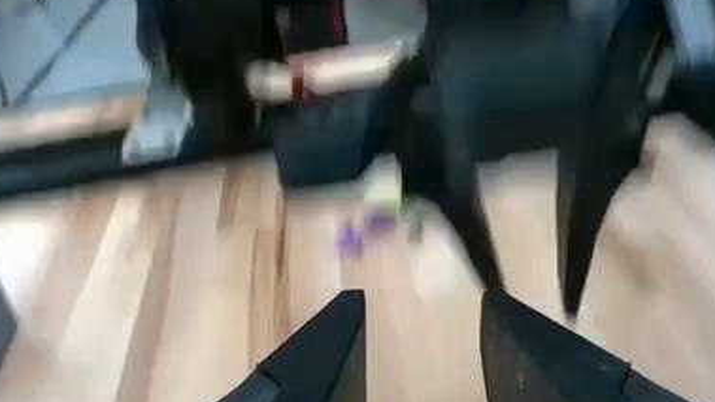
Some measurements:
Seen from the camera, pixel (36,355) lies at a depth of 0.370 metres.
As the crow flies, pixel (691,82) to pixel (136,353) is 0.316 metres.
The depth of pixel (136,353) is 0.359 metres.
The distance between the lens and pixel (446,172) is 0.236 metres.
Checking pixel (151,351) against pixel (532,129), the farther from the camera turns out to be pixel (151,351).
Along the camera's viewing axis, pixel (691,82) is 0.206 metres out.
